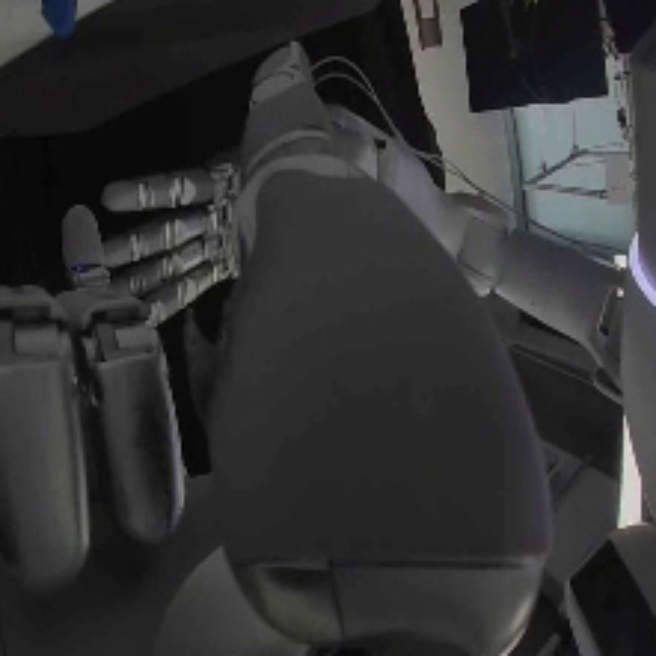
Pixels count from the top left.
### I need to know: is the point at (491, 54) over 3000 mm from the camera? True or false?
false

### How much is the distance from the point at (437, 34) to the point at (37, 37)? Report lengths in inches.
Estimated: 119.5 in.

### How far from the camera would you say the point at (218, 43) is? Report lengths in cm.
It's about 45.2 cm away.

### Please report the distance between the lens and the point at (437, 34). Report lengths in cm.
The depth is 261.2 cm.

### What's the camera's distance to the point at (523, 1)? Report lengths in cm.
About 107.5 cm from the camera.

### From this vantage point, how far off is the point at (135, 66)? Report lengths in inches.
Roughly 15.4 in.

